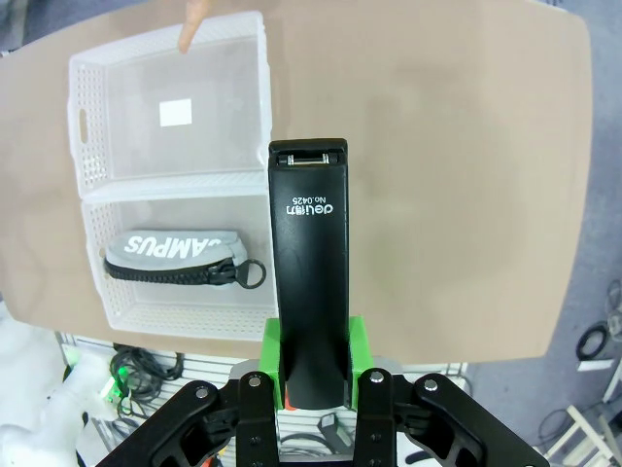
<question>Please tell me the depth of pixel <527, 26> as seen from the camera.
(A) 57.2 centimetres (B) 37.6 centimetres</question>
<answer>B</answer>
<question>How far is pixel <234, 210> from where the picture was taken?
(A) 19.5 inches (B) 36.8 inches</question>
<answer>A</answer>
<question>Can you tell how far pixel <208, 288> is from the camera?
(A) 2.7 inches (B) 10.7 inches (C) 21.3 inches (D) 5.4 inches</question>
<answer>C</answer>
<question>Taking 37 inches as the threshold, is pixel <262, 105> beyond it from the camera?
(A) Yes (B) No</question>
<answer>B</answer>
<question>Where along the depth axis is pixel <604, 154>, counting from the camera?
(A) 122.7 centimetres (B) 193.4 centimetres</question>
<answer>A</answer>
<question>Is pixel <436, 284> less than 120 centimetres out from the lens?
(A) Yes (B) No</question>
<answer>A</answer>
